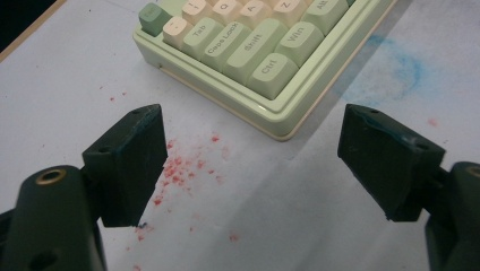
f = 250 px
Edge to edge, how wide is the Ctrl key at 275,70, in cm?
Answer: 2.2cm.
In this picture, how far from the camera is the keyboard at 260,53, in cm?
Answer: 13.1cm.
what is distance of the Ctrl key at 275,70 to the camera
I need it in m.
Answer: 0.121m.
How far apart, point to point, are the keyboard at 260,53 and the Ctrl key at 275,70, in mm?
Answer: 16mm.
